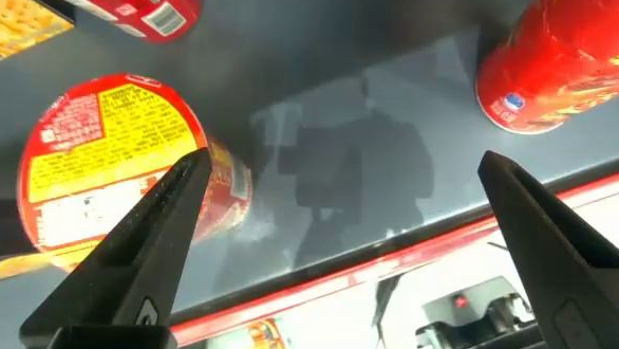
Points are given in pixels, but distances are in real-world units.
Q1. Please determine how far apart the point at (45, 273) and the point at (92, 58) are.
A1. ~7.1 in

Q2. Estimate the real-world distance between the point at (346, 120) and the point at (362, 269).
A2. ~4.2 in

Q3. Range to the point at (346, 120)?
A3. ~10.1 in

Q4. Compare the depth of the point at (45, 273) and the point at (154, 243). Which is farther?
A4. the point at (45, 273)

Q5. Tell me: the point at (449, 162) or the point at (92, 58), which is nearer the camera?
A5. the point at (449, 162)

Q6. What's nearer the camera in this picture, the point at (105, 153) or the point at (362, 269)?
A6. the point at (105, 153)

